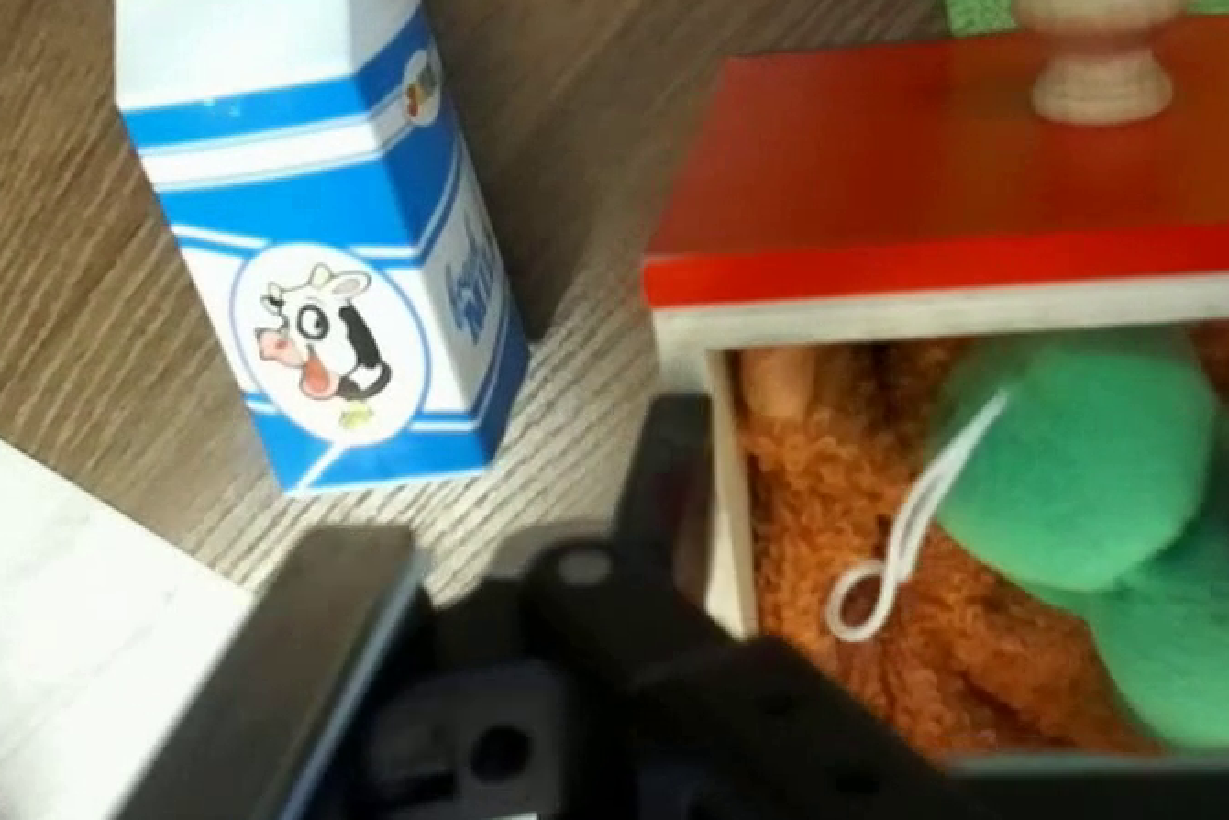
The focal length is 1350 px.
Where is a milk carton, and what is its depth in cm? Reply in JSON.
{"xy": [285, 98], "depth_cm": 20.4}
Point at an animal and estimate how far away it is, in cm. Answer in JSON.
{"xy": [325, 342], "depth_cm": 22.4}
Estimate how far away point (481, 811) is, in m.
0.107
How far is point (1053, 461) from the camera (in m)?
0.166
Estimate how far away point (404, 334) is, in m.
0.223
